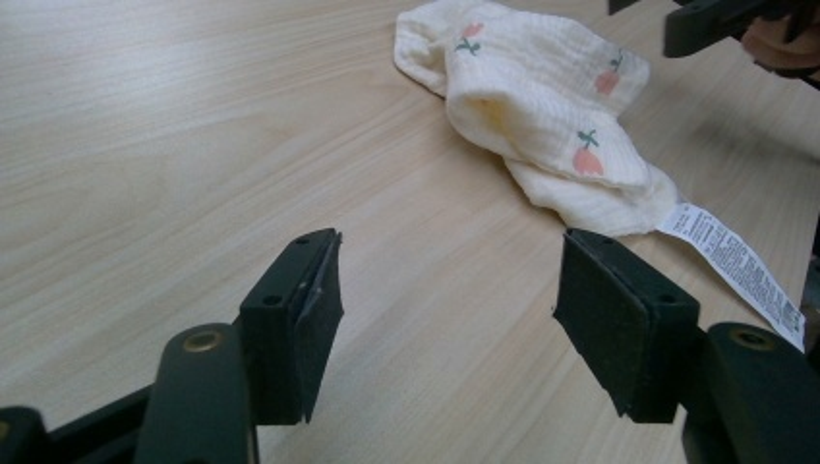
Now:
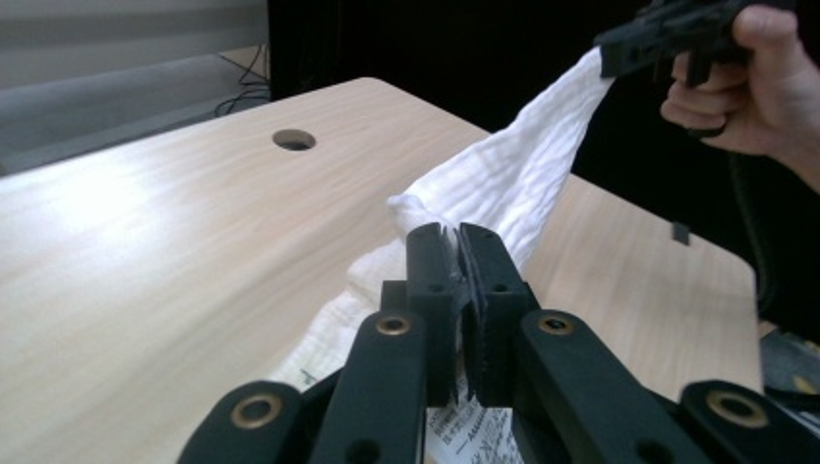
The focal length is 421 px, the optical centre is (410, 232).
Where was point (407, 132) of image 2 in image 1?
out of view
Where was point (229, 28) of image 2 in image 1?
out of view
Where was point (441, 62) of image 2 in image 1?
out of view
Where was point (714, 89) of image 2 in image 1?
out of view
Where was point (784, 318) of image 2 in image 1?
out of view
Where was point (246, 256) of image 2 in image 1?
out of view
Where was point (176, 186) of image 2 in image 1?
out of view
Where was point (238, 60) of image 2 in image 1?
out of view
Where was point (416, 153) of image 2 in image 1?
out of view
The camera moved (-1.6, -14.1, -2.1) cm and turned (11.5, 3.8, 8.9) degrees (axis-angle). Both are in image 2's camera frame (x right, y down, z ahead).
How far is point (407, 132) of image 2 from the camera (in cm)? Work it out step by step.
In image 1: out of view, so can't triangulate
Depth by eye: about 56.0 cm
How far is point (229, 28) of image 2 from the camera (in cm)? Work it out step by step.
In image 1: out of view, so can't triangulate
Depth by eye: about 165.3 cm
